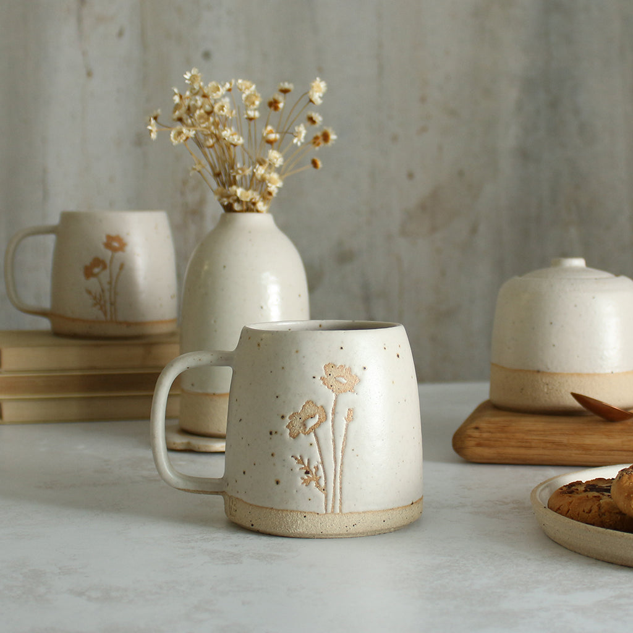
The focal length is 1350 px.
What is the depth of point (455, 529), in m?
0.670
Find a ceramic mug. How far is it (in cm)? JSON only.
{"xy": [313, 429], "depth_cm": 63.9}
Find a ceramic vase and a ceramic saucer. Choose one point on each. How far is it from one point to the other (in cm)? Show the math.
Ceramic vase: at (232, 303), depth ≈ 82.5 cm
Ceramic saucer: at (191, 441), depth ≈ 82.3 cm
Gap across the image ≈ 8.7 cm
Depth gap = 82.5 - 82.3 = 0.2 cm
Total distance = √(gap across the image² + depth gap²) = √(8.7² + 0.2²) = 8.7 cm
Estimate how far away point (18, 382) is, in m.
0.901
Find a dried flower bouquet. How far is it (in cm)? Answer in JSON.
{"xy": [241, 139], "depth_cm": 83.1}
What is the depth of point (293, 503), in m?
0.642
